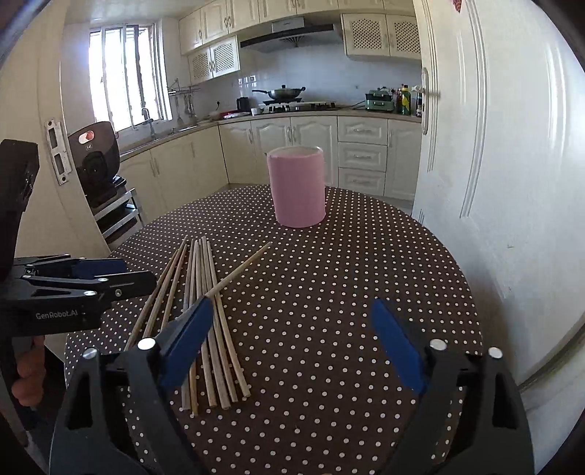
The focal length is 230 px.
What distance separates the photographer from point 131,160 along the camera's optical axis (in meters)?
1.25

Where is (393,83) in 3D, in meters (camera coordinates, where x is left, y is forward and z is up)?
(-0.930, 1.556, 1.417)

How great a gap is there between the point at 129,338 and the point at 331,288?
8.65 inches

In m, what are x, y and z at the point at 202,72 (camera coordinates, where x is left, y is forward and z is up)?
(1.023, 1.928, 1.897)

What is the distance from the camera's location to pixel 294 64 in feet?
5.86

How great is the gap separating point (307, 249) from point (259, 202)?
0.17 metres

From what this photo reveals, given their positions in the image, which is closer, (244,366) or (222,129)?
(244,366)

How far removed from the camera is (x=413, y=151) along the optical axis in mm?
1447

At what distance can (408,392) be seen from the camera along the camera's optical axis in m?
0.12

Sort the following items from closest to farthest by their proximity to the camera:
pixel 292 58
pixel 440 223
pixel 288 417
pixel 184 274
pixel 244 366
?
1. pixel 288 417
2. pixel 244 366
3. pixel 184 274
4. pixel 440 223
5. pixel 292 58

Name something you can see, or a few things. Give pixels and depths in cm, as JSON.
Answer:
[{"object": "polka-dot counter", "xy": [347, 292], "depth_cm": 21.6}]

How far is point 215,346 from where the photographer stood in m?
0.17

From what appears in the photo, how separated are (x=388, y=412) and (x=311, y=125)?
73.86 inches

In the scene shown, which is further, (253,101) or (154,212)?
(253,101)

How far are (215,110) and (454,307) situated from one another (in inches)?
118.86

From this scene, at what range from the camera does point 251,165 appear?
6.968ft

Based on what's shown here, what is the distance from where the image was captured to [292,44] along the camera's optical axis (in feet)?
5.10

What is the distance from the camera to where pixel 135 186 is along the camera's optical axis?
1.33m
